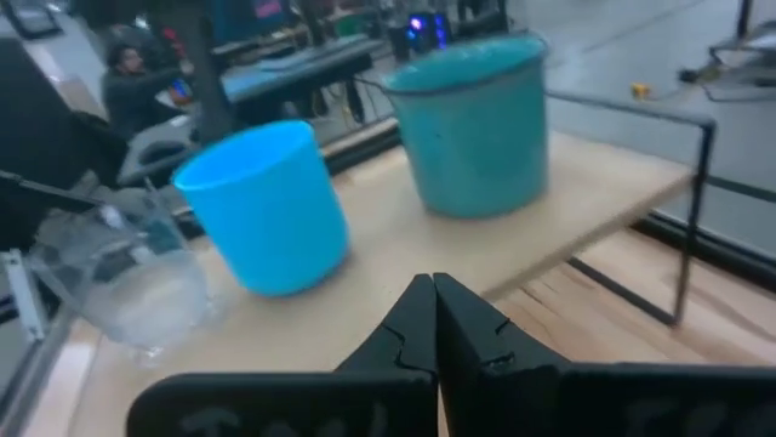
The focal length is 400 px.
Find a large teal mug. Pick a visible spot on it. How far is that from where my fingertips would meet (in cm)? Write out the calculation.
Where the fingertips would meet: at (427, 288), depth ≈ 10.9 cm
Large teal mug: at (464, 92), depth ≈ 21.9 cm
Ahead = object depth - fingertip depth = 21.9 - 10.9 = 11.0 cm
Right of the fingertips ≈ 3.2 cm
Down from the fingertips ≈ -9.0 cm
Total distance = √(ahead² + right² + down²) = √(11.0² + 3.2² + (-9.0)²) = 14.6 cm
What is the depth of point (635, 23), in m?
3.67
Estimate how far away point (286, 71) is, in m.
1.11
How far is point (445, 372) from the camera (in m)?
0.09
